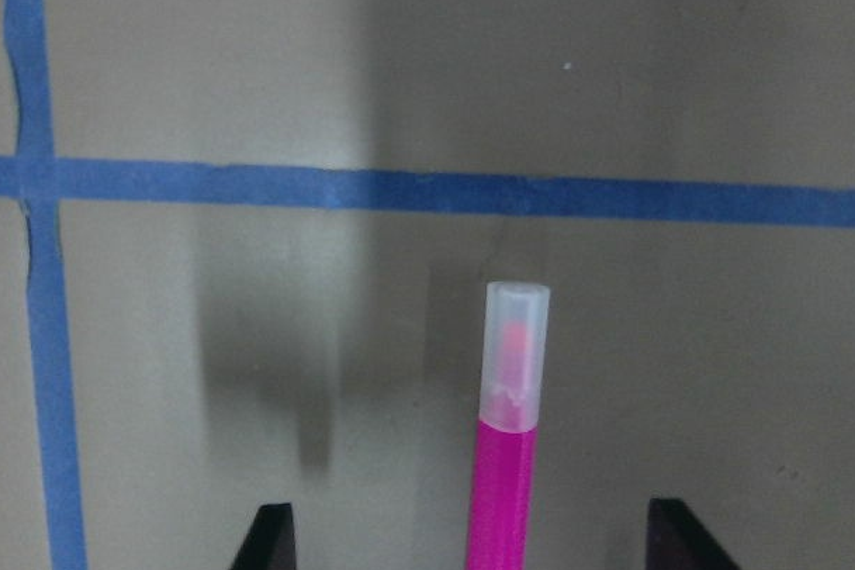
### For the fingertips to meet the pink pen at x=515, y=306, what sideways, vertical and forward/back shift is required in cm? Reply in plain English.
Travel 1.2 centimetres right, 5.2 centimetres up and 0.9 centimetres forward.

